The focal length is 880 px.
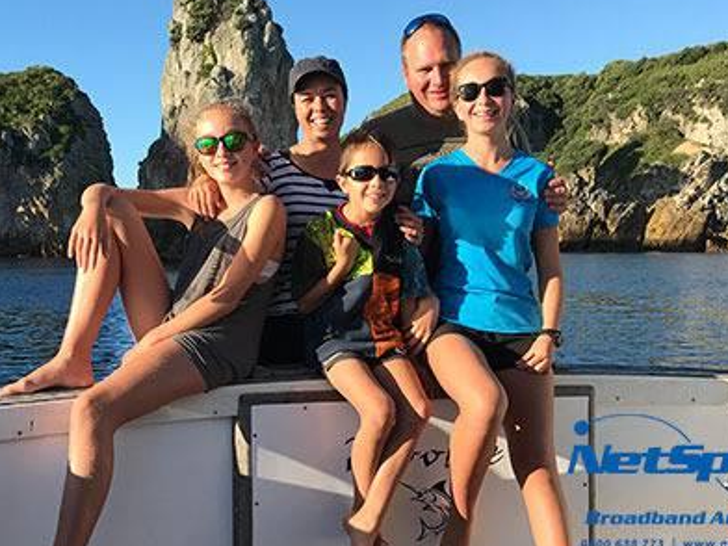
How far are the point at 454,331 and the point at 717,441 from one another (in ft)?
4.32

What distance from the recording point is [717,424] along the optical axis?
3.59m

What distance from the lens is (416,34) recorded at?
3650mm

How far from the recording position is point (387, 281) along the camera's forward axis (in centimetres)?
305

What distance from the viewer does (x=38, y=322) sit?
39.0m

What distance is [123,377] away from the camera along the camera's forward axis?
2.80m

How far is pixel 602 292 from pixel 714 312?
1127 centimetres

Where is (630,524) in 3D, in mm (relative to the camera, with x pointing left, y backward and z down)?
(-1047, -3562, 992)

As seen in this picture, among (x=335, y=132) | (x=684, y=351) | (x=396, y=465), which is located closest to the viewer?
(x=396, y=465)

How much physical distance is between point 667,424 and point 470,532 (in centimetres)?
101

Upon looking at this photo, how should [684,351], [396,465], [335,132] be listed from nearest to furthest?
[396,465] → [335,132] → [684,351]

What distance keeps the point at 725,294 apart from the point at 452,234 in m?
51.4

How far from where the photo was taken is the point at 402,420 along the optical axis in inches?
119

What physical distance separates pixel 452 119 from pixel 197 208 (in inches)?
46.4

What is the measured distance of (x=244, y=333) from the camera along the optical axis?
10.3ft

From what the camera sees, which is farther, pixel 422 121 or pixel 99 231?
pixel 422 121

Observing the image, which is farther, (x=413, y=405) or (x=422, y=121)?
(x=422, y=121)

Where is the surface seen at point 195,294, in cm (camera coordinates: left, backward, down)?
(60, -312, 8)

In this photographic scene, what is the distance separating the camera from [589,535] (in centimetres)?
350

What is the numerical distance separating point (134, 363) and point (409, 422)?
94 cm

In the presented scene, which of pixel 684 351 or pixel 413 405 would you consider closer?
pixel 413 405

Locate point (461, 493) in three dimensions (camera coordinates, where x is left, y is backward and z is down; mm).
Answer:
(-328, -3018, 745)

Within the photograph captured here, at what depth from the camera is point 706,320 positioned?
37.9 metres
